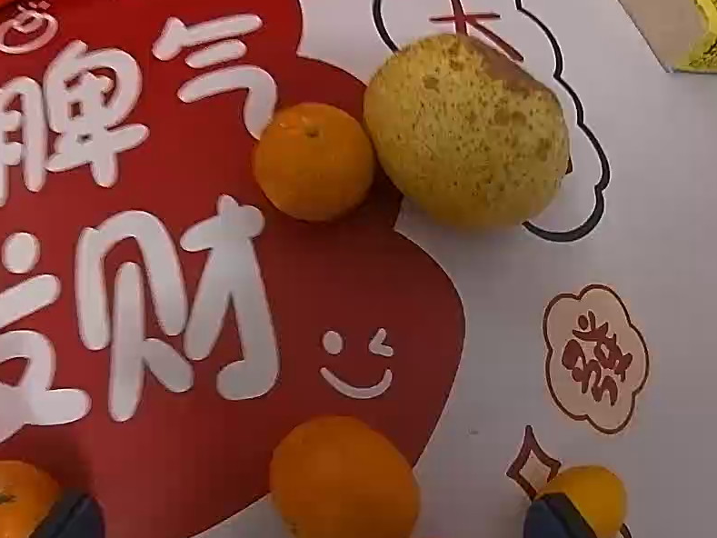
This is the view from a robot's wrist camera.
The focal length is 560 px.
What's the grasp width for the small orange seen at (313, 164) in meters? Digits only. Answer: 0.040
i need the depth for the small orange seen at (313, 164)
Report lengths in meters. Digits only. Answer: 0.171
